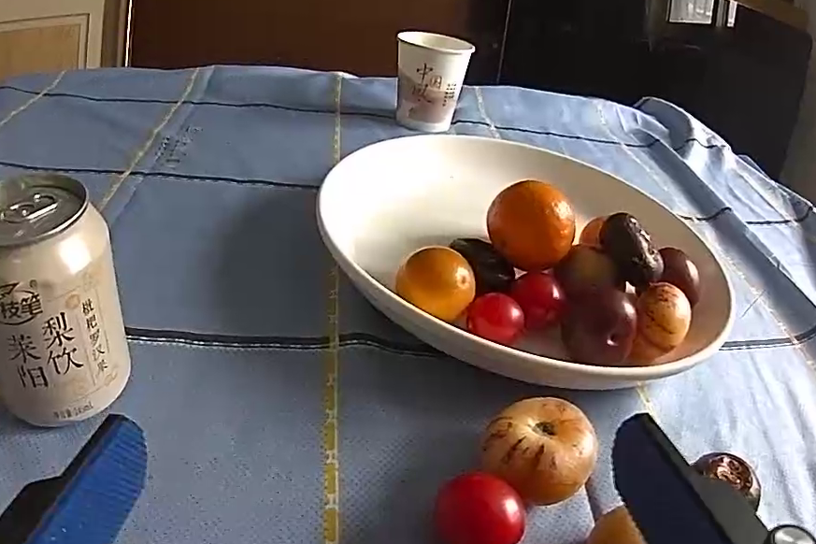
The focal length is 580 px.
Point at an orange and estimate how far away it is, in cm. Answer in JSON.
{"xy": [534, 225], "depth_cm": 27.7}
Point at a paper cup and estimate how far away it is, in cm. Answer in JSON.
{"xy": [430, 61], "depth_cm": 49.1}
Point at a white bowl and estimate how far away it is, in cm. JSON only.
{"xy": [398, 196], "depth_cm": 38.2}
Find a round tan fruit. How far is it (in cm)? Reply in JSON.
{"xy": [538, 445], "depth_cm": 19.6}
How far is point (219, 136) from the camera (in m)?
0.468
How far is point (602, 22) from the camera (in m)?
1.202
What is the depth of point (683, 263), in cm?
29.7
